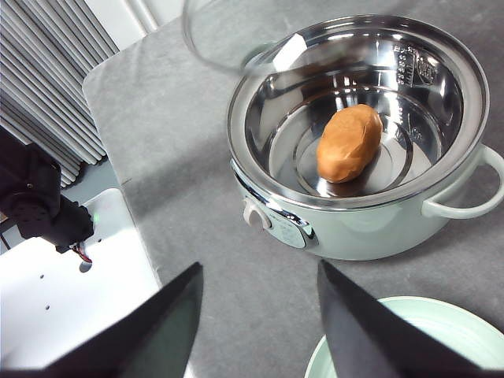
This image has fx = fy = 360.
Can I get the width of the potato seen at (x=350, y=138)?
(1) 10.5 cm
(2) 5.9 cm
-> (2) 5.9 cm
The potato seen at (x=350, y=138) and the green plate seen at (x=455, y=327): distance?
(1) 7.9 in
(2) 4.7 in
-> (1) 7.9 in
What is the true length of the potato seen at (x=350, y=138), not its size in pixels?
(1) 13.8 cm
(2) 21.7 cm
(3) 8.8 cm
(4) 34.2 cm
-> (3) 8.8 cm
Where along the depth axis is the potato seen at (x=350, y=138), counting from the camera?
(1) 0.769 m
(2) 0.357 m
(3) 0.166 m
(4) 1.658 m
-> (2) 0.357 m
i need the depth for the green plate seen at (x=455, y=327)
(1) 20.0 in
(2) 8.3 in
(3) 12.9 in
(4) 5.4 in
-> (3) 12.9 in
